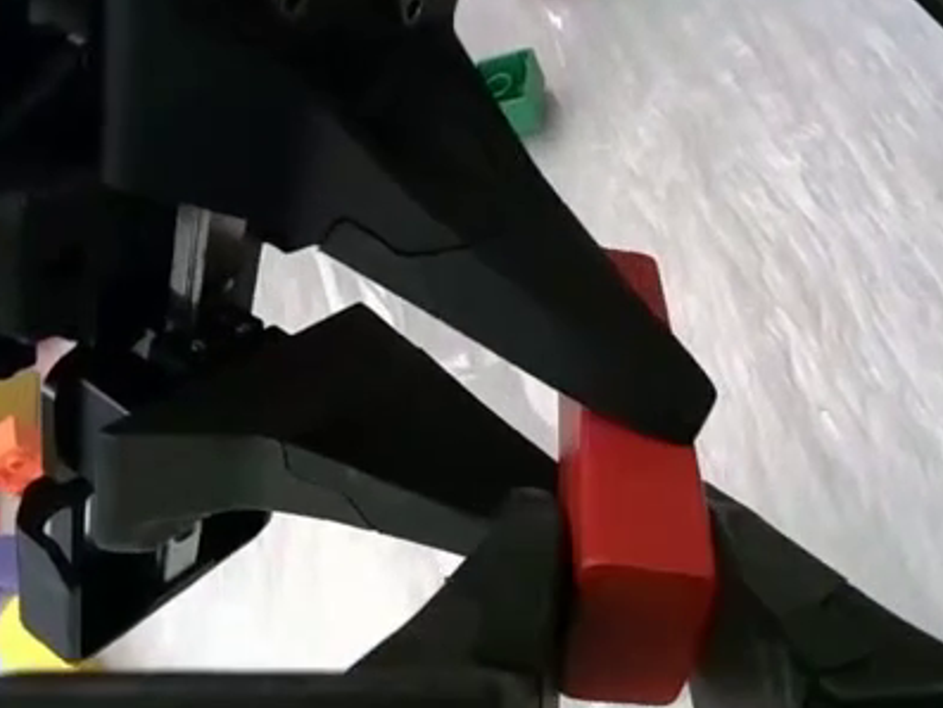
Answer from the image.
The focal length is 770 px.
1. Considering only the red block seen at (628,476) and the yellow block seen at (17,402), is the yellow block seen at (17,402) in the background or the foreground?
the background
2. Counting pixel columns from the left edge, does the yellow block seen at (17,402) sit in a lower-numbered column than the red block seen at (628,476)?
yes
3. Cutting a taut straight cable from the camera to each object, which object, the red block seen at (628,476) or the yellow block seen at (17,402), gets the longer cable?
the yellow block
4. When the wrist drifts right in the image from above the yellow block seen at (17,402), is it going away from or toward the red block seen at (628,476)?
toward
